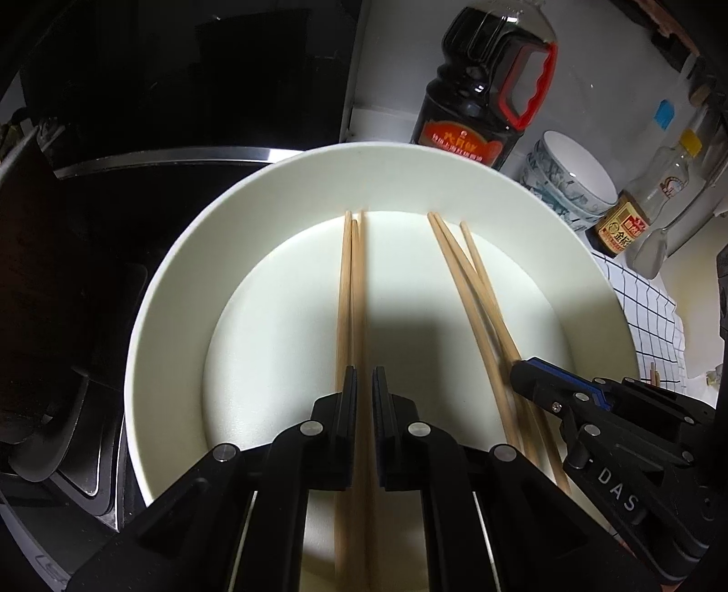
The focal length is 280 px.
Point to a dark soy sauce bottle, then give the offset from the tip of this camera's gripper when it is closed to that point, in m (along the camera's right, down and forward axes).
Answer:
[482,105], offset (0.100, -0.202, 0.044)

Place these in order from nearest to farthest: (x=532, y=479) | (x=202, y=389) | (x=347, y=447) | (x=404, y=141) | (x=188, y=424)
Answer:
(x=532, y=479), (x=347, y=447), (x=188, y=424), (x=202, y=389), (x=404, y=141)

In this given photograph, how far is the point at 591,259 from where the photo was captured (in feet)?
0.51

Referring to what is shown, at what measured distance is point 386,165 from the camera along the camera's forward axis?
0.561 feet

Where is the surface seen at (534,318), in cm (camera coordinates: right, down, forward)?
(13.3, 1.1, 18.9)

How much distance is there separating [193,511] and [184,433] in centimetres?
7.3

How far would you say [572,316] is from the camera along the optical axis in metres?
0.18

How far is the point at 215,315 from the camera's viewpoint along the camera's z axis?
145 mm

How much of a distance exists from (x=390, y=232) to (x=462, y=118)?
0.400ft

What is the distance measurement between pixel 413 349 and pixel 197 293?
12.4 cm

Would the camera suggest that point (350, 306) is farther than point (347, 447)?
Yes

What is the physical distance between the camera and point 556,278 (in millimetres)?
187

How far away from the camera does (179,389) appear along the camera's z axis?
0.11 metres

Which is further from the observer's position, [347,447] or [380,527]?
[380,527]

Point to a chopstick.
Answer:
(360,292)

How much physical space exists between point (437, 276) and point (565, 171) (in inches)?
7.36

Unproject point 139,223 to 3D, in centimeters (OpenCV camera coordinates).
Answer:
(-21.9, -8.0, 19.9)

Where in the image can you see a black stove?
(91, 228)

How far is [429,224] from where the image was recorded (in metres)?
0.21

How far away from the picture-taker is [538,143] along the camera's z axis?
9.05 inches

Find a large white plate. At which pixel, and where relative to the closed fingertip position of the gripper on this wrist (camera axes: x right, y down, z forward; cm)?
(182,283), offset (-8.4, -4.5, -2.0)
